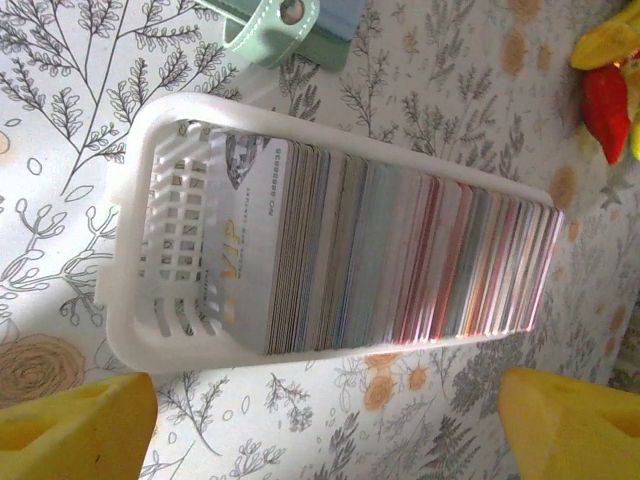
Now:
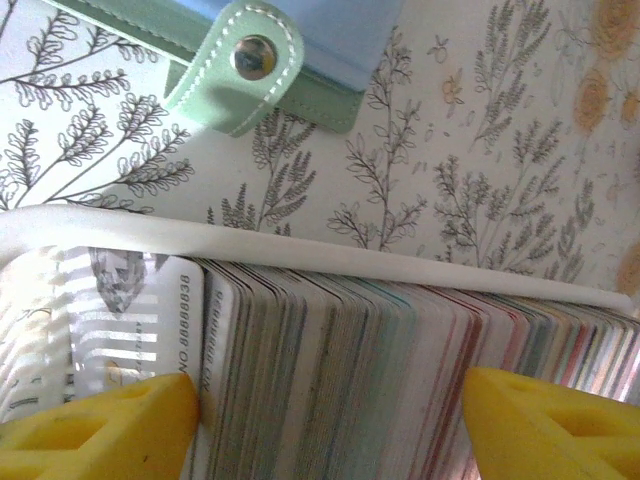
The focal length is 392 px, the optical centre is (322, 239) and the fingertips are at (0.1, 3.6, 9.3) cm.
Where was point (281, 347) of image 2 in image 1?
[317, 180]
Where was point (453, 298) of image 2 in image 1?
[421, 174]
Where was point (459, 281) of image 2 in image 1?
[427, 166]
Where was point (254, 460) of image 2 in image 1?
[303, 254]
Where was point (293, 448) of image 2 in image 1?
[326, 252]
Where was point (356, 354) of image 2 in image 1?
[361, 194]
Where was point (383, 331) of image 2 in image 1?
[377, 180]
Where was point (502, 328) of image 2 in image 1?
[453, 191]
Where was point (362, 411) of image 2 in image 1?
[366, 235]
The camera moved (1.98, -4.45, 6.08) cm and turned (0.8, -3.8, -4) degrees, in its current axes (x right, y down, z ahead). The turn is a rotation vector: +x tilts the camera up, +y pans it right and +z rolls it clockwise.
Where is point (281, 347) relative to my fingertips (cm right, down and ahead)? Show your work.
In image 1: (317, 180)
Lens distortion: small
With the camera's turn undone = (317, 180) rotated by (-0.8, 3.8, 4) degrees = (347, 186)
Disparity in y = 186 - 347 = -161 px
Pixels from centre = 186 - 239 = -53 px
Depth = (focal length * move down - pixels from centre * move ahead) / disparity = (392 * (-4.45) - (-53) * 6.08) / (-161) = (-1744.4 - (-322.24)) / (-161) = -1422.16 / (-161) = 8.8 cm
Right of the camera = (x - centre x) * depth / focal length = (281 - 322) * 8.8 / 392 = -0.9 cm
Down from the camera = (y - centre y) * depth / focal length = (347 - 239) * 8.8 / 392 = 2.4 cm
From the fingertips = (right, down, depth) - fingertips = (-0.9, 2.4, 8.8) - (0.1, 3.6, 9.3) = (-1.0, -1.2, -0.5) cm
Would closing now pinch that exact spot? maybe
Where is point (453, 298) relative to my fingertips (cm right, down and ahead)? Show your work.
In image 1: (421, 174)
Lens distortion: small
With the camera's turn undone = (421, 174) rotated by (-0.8, 3.8, 4) degrees = (453, 186)
Disparity in y = 186 - 298 = -112 px
Pixels from centre = 186 - 239 = -53 px
Depth = (focal length * move down - pixels from centre * move ahead) / disparity = (392 * (-4.45) - (-53) * 6.08) / (-112) = (-1744.4 - (-322.24)) / (-112) = -1422.16 / (-112) = 12.7 cm
Right of the camera = (x - centre x) * depth / focal length = (453 - 322) * 12.7 / 392 = 4.2 cm
Down from the camera = (y - centre y) * depth / focal length = (298 - 239) * 12.7 / 392 = 1.9 cm
From the fingertips = (right, down, depth) - fingertips = (4.2, 1.9, 12.7) - (0.1, 3.6, 9.3) = (4.1, -1.7, 3.4) cm
Would closing now pinch that exact spot? no
